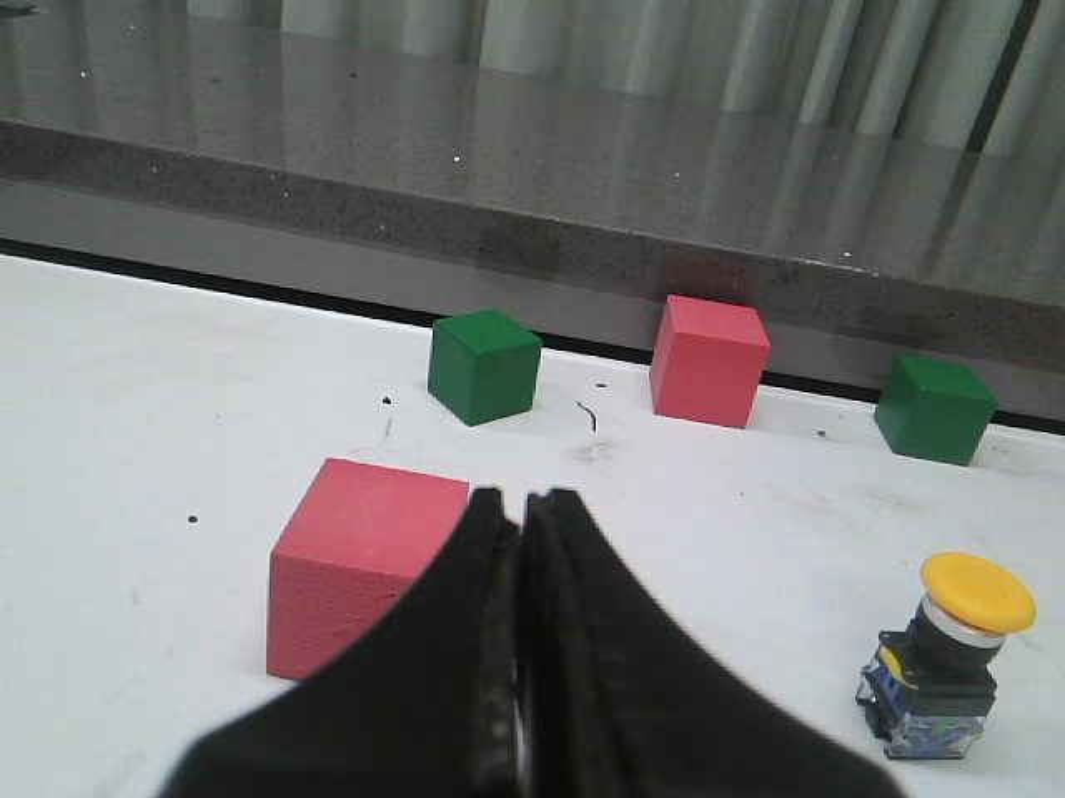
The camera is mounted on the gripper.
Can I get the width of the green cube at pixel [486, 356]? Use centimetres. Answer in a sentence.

The real width of the green cube at pixel [486, 356] is roughly 6.5 cm.

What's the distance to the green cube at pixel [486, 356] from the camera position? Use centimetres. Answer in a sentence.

The estimated depth of the green cube at pixel [486, 356] from the camera is 46.3 cm.

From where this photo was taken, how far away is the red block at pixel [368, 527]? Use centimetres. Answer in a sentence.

The distance from the camera to the red block at pixel [368, 527] is 29.2 cm.

